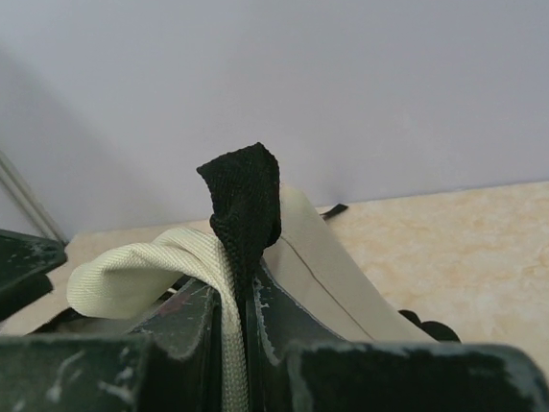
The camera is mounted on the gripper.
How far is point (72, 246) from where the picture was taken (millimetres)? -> The depth is 906 mm.
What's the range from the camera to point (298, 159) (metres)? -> It's 0.710 m away.
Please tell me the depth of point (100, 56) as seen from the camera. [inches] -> It's about 25.7 in away.
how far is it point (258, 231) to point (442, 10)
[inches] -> Somewhere around 20.6 in.
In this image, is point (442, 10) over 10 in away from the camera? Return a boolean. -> true
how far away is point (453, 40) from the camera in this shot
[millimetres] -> Roughly 553 mm from the viewpoint.
